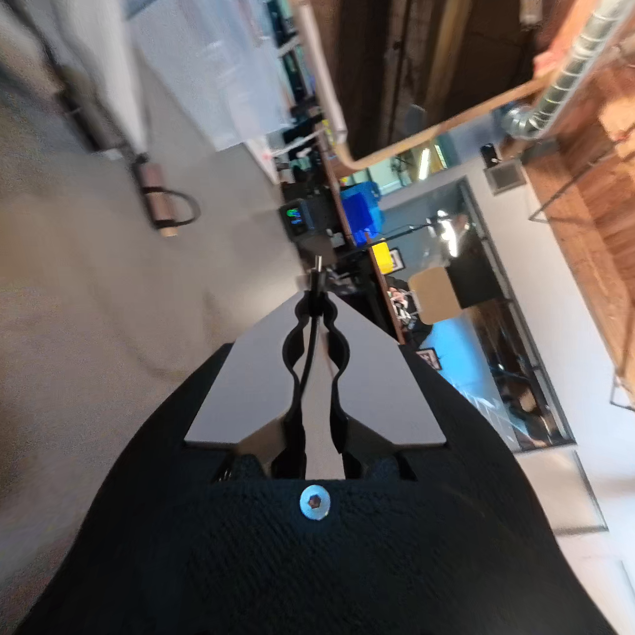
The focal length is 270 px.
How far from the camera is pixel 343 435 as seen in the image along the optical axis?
73mm

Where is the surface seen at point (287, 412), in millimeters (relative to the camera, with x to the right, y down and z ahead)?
(-8, 26, 72)

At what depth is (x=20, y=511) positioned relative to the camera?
99 millimetres

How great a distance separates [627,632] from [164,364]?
566.5cm

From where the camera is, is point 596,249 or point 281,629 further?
point 596,249

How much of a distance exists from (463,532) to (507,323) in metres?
4.357

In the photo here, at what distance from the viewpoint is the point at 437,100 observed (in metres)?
0.539

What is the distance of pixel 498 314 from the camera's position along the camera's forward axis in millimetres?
3628

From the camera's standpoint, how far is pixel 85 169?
0.165 m

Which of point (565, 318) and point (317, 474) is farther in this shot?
point (565, 318)

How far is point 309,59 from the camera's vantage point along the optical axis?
0.475 m

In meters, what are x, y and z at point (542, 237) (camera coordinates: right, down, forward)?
(2.889, -1.027, 3.425)

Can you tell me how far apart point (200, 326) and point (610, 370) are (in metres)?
4.634

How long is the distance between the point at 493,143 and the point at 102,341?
4938 mm

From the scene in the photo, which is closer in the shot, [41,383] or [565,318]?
[41,383]

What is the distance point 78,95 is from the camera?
134 millimetres

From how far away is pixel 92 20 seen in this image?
0.390ft

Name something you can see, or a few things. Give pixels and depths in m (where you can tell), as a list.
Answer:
- looped black lead [161, 202]: 0.209 m
- table [86, 292]: 0.144 m
- black usb-c cable [312, 345]
- lit screen [299, 220]: 0.545 m
